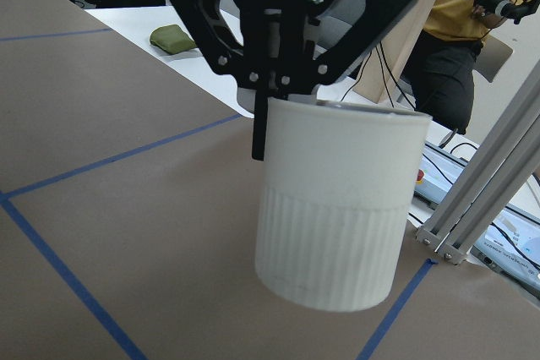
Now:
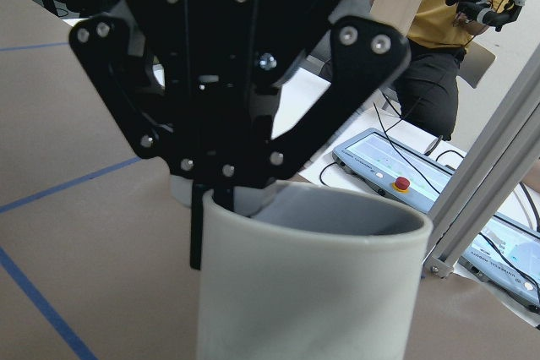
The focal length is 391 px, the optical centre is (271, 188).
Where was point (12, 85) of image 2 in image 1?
[36, 71]
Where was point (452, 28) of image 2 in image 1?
[469, 21]
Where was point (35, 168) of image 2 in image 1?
[60, 150]
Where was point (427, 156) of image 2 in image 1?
[441, 149]
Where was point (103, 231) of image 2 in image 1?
[125, 212]
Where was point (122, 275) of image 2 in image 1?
[143, 252]
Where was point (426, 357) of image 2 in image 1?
[438, 340]
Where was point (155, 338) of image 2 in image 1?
[176, 312]
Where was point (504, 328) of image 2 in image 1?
[516, 315]
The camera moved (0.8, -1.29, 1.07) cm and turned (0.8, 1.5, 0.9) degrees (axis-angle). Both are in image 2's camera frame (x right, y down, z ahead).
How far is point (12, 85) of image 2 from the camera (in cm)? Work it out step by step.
In image 1: (36, 71)
Lens distortion: small
With the camera's turn undone = (36, 71) rotated by (-0.8, -1.5, -0.9) degrees = (21, 79)
Shift in x = 21 - 12 = 9 px, too small to triangulate
Depth by eye ≈ 63.9 cm
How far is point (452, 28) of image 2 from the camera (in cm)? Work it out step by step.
In image 1: (469, 21)
Lens distortion: small
With the camera's turn undone = (469, 21) rotated by (-0.8, -1.5, -0.9) degrees = (453, 27)
Shift in x = 453 - 452 = 1 px, too small to triangulate
Depth by eye ≈ 142.0 cm
